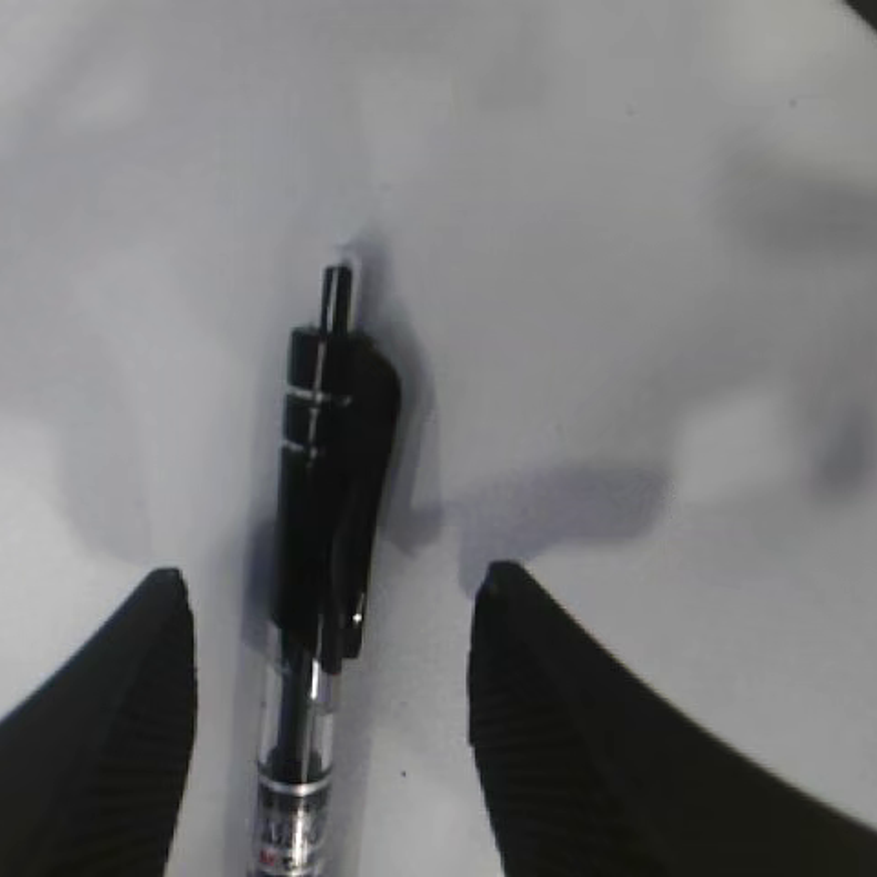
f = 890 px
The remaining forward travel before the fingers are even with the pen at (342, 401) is 0.7 cm.
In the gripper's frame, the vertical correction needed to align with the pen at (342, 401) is 2.5 cm up.
